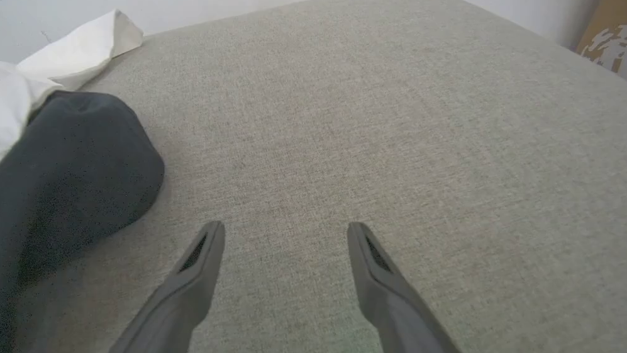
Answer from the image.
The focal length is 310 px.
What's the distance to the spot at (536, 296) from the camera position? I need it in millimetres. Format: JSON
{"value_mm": 123}
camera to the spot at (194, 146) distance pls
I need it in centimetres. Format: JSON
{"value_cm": 17.9}
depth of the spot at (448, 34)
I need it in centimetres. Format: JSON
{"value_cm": 27.4}
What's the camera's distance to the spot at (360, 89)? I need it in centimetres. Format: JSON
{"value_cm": 21.2}
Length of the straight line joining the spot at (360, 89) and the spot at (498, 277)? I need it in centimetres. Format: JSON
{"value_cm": 13.6}
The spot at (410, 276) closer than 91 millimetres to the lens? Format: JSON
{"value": false}
